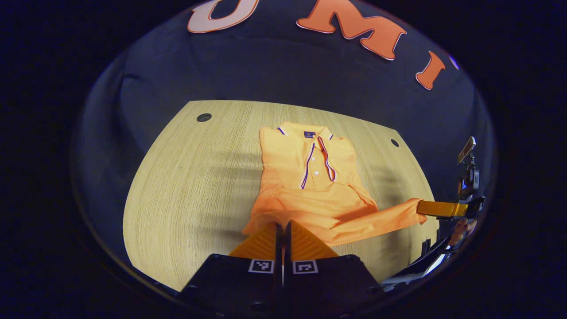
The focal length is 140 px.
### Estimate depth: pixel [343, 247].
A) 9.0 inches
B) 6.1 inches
A

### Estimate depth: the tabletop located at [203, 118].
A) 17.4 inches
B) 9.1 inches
A

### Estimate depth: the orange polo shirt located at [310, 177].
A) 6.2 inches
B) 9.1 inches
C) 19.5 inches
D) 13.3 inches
D

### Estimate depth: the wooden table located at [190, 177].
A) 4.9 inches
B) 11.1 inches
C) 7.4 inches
B

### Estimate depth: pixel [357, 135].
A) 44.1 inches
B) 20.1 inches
B

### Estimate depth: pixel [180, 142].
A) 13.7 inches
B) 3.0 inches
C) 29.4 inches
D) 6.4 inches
A

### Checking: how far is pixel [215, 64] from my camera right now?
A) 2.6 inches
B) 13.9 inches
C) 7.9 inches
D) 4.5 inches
B

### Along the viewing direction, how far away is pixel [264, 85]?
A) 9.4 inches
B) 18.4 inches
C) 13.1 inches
B

